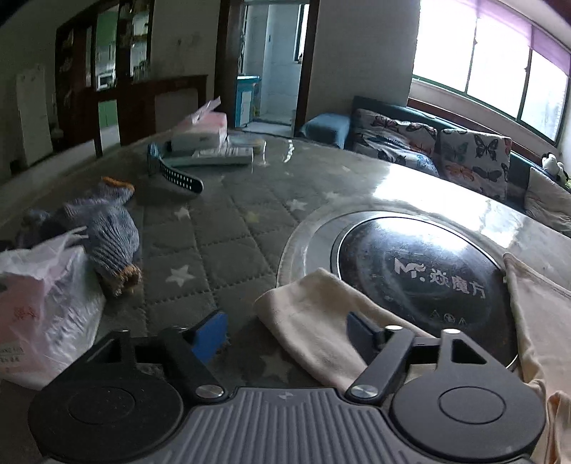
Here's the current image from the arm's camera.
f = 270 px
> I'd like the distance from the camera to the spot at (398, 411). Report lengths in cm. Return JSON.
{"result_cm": 5}
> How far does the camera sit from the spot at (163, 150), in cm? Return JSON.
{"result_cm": 38}
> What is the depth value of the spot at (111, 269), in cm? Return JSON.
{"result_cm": 15}
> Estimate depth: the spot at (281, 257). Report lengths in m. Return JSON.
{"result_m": 0.23}
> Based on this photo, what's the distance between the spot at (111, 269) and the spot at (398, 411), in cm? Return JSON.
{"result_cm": 17}
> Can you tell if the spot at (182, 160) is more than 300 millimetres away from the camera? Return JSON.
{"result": true}
